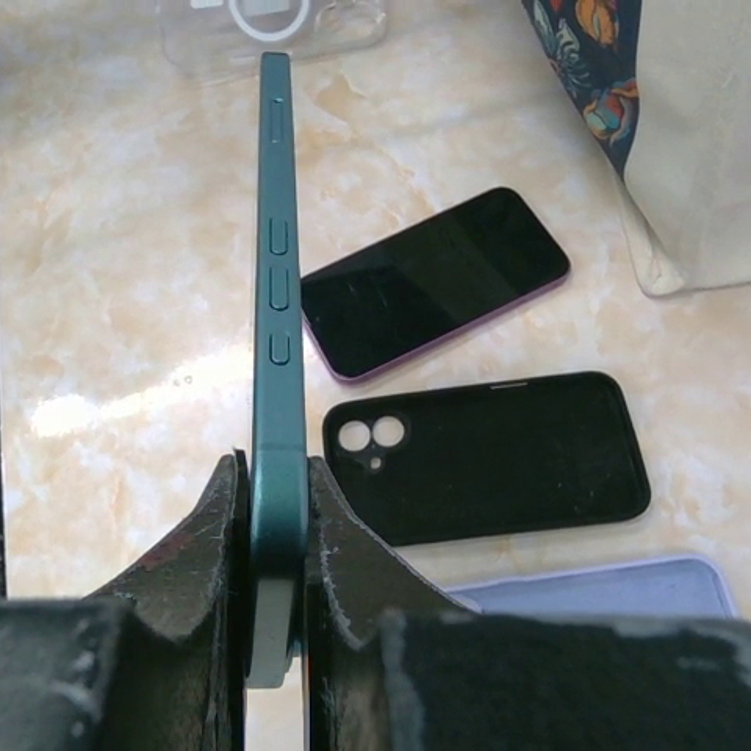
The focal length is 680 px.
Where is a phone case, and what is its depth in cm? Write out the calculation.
Location: (673, 585)
Opposite edges: (482, 583), (726, 586)
Apparent span = √((726 - 482)² + (586 - 583)²) = 244 px
Actual span ≈ 10.8 cm
Depth = focal length × actual span / apparent span = 680 × 10.8 / 244 = 30.1 cm
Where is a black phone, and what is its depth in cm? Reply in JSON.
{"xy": [476, 258], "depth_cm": 38.0}
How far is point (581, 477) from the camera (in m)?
0.328
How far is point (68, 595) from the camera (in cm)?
34.4
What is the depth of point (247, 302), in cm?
39.7
